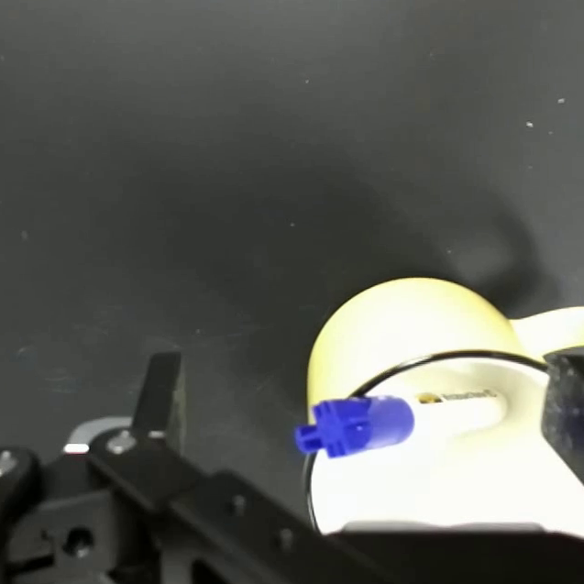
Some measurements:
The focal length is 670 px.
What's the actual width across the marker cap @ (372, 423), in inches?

around 0.6 inches

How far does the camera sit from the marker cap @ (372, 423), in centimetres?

around 18.1 centimetres

